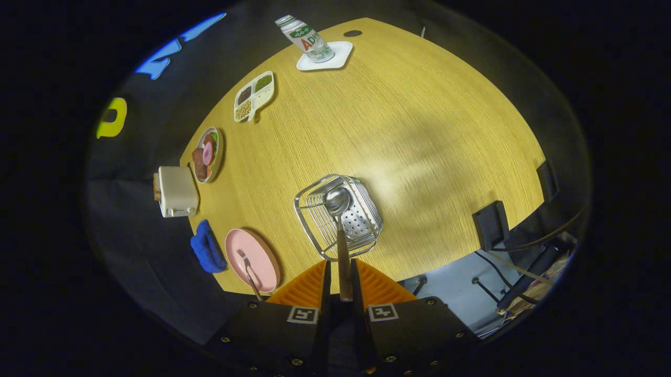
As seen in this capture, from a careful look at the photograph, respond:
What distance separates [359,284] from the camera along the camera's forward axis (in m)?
0.100

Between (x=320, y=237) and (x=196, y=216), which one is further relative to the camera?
(x=196, y=216)

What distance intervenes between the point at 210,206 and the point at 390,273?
1.861 ft

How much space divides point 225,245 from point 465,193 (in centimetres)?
57.2

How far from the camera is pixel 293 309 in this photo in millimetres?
67

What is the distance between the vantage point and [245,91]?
15.33 inches

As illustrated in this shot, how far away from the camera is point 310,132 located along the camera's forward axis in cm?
31.8

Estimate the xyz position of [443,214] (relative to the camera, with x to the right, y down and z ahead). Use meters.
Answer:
(0.163, 0.034, 0.234)

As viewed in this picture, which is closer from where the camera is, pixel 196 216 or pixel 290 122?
pixel 290 122

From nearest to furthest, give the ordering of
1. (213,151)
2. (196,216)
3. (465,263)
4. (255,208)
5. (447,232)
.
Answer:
(447,232) < (255,208) < (213,151) < (196,216) < (465,263)

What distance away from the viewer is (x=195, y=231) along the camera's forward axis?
543mm

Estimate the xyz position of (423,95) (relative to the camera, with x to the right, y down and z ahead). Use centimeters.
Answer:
(15.3, -20.9, 23.5)

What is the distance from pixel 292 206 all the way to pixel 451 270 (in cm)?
107.6

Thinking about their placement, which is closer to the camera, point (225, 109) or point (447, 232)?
point (447, 232)

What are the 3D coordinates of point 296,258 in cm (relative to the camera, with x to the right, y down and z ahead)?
(-9.2, 15.4, 33.6)

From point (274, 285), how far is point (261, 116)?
19.36 inches

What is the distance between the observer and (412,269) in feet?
0.824

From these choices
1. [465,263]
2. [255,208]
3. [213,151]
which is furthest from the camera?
[465,263]

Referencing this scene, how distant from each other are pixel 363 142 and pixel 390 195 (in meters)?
0.114

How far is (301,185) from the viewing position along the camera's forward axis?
326 mm

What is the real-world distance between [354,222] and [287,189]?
15.8cm

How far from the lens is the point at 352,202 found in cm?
27.3

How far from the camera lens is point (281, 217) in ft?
1.133
